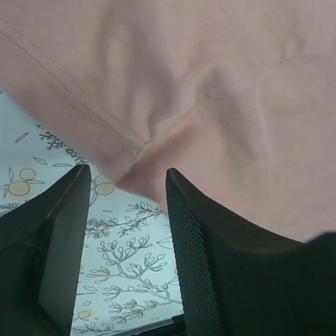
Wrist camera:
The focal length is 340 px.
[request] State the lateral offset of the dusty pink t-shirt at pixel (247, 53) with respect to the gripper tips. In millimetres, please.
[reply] right: 59 mm
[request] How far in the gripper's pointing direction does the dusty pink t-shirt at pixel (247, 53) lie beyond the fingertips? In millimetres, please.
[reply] 53 mm
